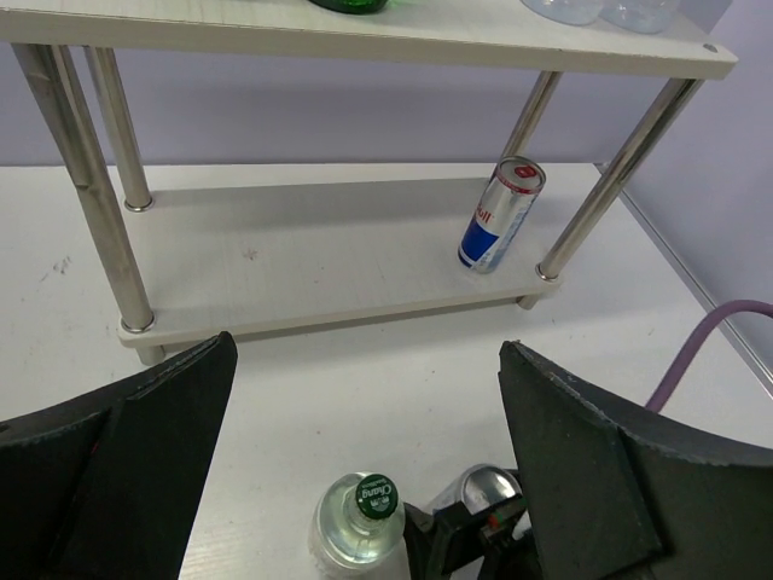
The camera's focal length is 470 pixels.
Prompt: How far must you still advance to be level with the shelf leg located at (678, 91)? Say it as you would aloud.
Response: Thirty centimetres

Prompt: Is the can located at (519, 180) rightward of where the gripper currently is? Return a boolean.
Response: True

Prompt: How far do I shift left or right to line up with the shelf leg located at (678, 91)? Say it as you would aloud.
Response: Twenty-five centimetres to the right

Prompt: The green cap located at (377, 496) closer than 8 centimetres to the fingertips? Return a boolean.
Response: False

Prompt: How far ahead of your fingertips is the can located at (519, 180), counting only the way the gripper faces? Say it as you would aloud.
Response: Thirty-one centimetres

